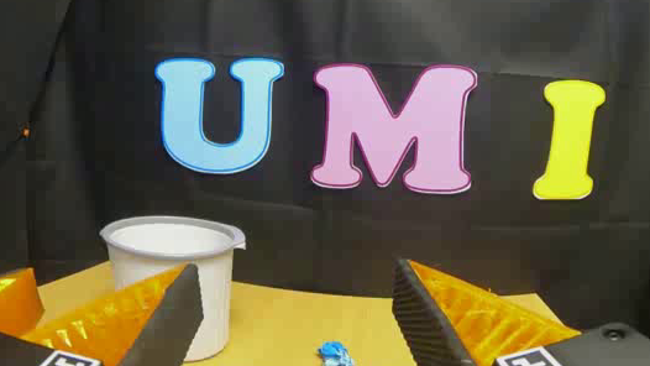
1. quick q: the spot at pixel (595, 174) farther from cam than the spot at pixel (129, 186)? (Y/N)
N
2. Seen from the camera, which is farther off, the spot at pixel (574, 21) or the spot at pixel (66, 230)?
the spot at pixel (66, 230)
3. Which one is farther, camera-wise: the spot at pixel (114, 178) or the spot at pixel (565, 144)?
the spot at pixel (114, 178)
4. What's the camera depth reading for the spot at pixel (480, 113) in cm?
81.6 cm
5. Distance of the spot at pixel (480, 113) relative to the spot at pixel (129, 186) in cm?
91.6 cm
